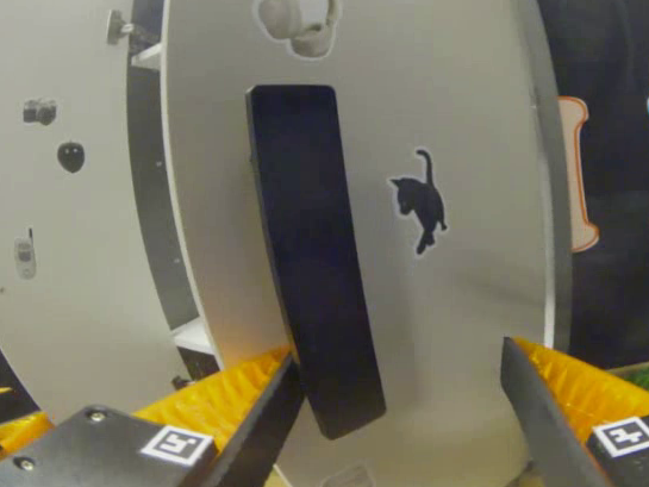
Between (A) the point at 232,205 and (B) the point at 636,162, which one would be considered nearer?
(A) the point at 232,205

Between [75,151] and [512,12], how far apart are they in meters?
0.47

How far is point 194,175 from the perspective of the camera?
0.12 metres

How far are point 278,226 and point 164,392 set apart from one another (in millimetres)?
512

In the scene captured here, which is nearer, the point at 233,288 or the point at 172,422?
the point at 172,422

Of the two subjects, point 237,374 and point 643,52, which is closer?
point 237,374

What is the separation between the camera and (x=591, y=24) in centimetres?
42.5

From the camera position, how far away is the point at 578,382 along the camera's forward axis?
9.7cm

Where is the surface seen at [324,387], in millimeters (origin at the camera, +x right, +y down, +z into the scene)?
(-2, 64, 140)

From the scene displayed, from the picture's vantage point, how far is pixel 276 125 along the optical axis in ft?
0.39

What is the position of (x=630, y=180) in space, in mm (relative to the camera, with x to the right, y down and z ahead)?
(517, -105, 490)

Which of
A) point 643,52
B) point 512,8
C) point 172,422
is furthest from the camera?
point 643,52

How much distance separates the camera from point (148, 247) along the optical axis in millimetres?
500

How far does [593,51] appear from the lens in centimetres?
44.4

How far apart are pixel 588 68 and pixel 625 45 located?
3.70 inches

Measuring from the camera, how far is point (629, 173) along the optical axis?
19.19 inches

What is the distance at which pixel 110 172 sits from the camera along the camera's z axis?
16.64 inches

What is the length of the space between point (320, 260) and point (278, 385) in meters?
0.05

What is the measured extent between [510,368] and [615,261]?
60.4 cm

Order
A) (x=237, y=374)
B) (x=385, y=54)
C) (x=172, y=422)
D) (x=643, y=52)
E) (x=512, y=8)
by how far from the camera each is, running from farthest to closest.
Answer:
(x=643, y=52), (x=512, y=8), (x=385, y=54), (x=237, y=374), (x=172, y=422)

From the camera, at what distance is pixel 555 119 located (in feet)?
0.75

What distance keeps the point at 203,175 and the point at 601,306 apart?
741 millimetres

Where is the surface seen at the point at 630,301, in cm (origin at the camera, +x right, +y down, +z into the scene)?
(56.5, 15.4, 54.8)
